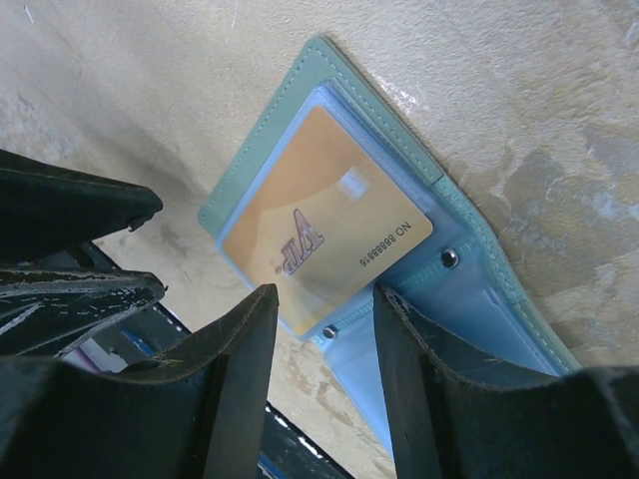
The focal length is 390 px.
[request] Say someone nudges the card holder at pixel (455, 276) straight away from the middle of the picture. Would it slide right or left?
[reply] right
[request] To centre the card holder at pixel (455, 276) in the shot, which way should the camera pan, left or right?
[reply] right
